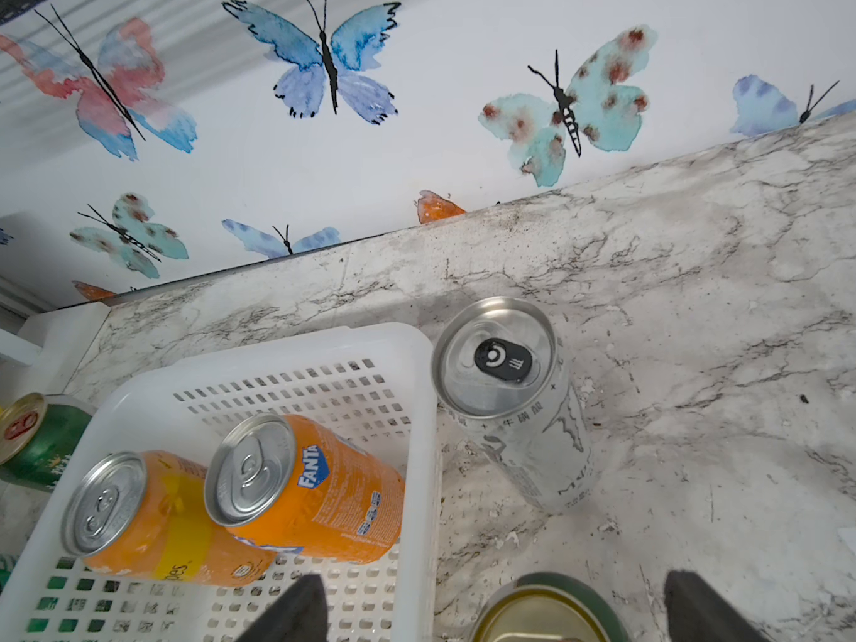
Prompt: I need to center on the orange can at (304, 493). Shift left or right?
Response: left

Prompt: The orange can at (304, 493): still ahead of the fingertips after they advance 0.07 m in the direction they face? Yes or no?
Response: Yes

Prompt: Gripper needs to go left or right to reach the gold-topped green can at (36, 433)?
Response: left

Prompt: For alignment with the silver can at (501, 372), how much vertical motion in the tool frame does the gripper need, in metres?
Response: up: 0.009

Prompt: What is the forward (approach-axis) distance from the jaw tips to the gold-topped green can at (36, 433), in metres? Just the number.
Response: 0.178

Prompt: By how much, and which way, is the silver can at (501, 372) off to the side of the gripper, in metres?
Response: right: 0.005

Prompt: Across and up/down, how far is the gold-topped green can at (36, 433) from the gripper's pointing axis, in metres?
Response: left: 0.317, down: 0.086

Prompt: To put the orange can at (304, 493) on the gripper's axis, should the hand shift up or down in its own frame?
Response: down

